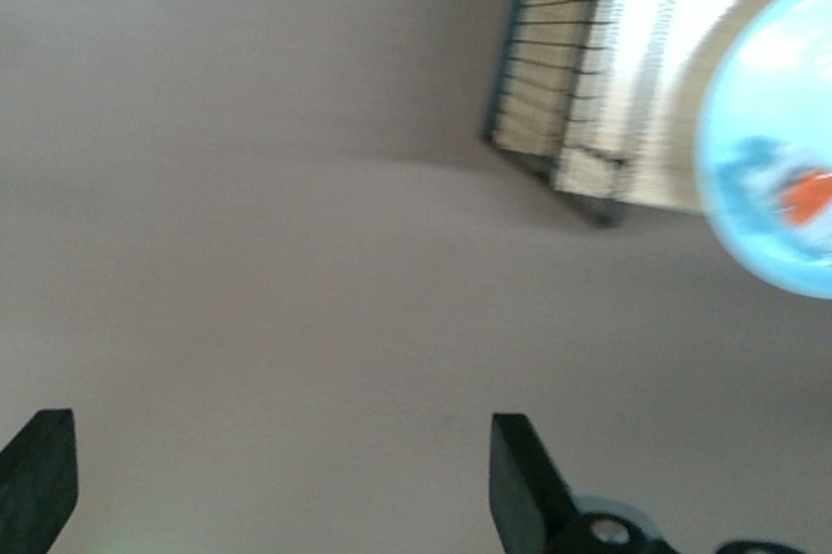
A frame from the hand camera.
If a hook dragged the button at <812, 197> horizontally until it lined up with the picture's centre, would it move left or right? left
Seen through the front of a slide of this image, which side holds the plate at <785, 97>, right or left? right
